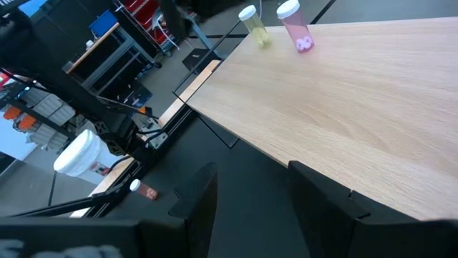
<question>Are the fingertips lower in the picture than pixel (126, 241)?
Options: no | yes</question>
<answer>no</answer>
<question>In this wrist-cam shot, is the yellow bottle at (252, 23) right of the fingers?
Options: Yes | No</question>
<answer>Yes</answer>
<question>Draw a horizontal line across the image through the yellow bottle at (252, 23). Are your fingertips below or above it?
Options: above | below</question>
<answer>below</answer>
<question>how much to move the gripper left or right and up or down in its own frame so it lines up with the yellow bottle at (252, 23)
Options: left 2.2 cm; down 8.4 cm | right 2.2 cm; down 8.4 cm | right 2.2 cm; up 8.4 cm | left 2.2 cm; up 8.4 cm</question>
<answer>right 2.2 cm; up 8.4 cm</answer>
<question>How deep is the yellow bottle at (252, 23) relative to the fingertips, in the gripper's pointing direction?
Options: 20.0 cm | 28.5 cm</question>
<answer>28.5 cm</answer>
